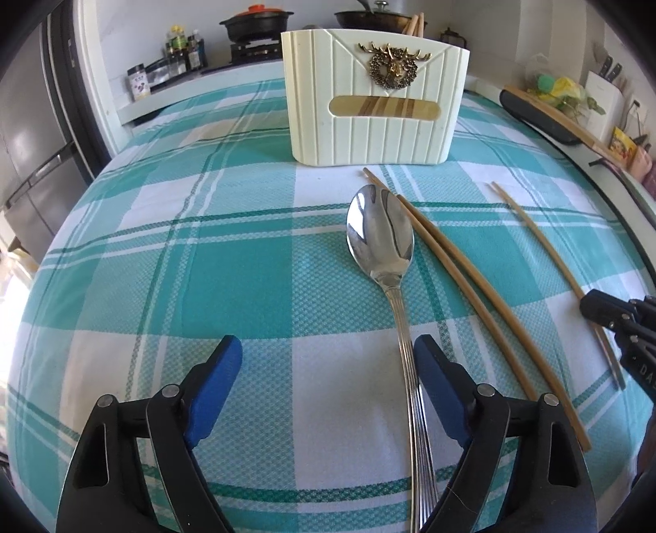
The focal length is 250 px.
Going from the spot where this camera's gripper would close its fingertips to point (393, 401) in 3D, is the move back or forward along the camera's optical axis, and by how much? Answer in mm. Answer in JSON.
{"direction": "back", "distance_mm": 29}

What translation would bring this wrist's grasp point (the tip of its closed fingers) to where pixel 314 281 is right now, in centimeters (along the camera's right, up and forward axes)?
(-0.6, 2.9, 1.1)

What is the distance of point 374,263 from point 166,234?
158mm

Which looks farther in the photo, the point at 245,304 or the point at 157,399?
the point at 245,304

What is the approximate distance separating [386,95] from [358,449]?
23.0 cm

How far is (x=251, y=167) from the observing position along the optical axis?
8.66 inches

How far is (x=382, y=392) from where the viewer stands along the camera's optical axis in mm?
104

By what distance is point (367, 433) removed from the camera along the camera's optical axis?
0.09 m

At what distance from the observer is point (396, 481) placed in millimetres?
78

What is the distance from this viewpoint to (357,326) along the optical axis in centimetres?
12.5

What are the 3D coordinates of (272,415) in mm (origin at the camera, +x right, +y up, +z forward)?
(-24, -64, 99)

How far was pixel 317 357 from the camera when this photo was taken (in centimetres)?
11.6

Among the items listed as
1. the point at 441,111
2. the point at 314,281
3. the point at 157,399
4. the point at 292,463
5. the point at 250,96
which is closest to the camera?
the point at 157,399

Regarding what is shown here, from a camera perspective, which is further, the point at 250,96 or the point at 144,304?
the point at 250,96

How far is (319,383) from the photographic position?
0.11 metres

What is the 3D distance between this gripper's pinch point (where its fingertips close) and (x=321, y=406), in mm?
39

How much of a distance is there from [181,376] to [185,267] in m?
0.07

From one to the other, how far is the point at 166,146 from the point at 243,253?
285 millimetres

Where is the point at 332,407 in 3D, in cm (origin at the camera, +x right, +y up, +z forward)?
(0.3, -6.0, 10.1)

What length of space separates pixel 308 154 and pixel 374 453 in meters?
0.22

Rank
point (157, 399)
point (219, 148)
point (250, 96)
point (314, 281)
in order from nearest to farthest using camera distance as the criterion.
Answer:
point (157, 399) → point (314, 281) → point (219, 148) → point (250, 96)

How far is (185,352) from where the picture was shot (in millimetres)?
116

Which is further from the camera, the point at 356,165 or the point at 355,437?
the point at 356,165

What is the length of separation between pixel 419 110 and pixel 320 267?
160mm

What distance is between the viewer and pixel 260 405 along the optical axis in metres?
0.10

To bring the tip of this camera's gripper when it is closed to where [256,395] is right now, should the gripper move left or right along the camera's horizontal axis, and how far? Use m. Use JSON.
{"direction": "left", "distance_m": 0.032}

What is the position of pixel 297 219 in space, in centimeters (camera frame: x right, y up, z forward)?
(-1.9, 3.6, 17.3)
